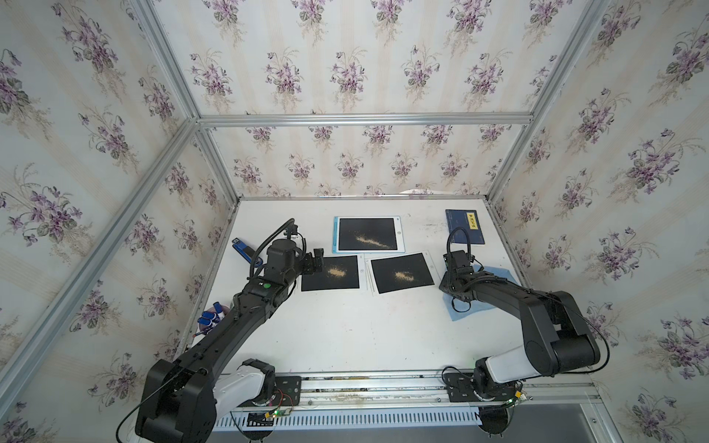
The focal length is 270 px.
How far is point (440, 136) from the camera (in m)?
1.070
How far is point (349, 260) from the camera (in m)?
1.021
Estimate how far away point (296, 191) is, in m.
1.247
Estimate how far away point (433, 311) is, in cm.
92.1
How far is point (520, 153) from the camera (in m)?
1.071
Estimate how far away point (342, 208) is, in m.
1.201
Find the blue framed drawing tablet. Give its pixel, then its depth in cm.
(352, 235), 109.8 cm
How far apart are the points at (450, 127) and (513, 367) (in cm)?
82.2
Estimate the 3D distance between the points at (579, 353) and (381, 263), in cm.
64.0
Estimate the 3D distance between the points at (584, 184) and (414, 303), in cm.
63.0
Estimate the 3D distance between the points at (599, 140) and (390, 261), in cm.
72.3
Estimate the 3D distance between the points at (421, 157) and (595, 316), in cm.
77.5
